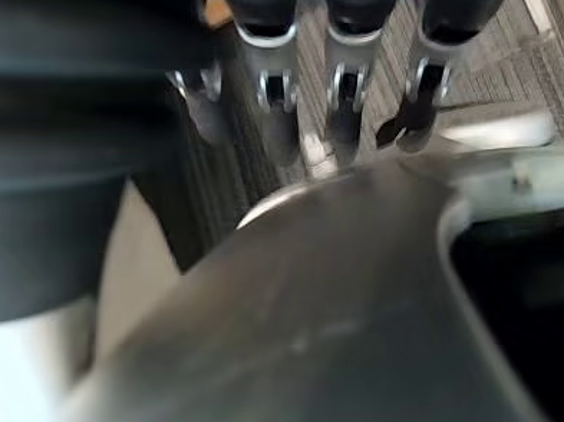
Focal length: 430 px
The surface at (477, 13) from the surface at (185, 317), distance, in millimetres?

81

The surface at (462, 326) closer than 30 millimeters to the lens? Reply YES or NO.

NO

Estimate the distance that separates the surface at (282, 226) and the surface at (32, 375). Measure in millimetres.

69

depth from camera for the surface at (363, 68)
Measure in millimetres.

123

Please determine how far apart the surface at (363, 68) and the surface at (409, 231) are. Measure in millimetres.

53

